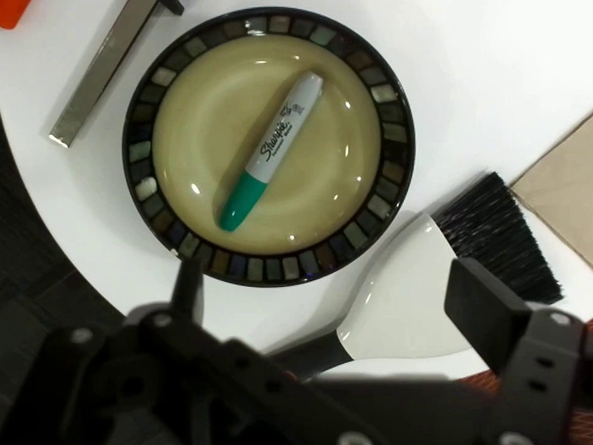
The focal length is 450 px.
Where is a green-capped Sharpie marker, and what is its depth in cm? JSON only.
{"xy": [271, 152], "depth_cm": 34.3}
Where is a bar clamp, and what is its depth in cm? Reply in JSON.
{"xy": [101, 70], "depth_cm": 32.8}
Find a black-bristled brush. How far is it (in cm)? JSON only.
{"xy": [404, 300], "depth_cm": 42.3}
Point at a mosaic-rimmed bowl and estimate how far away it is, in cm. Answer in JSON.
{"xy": [207, 118], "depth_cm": 34.3}
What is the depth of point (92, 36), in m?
0.33
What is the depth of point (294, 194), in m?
0.38
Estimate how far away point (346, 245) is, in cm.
37.4
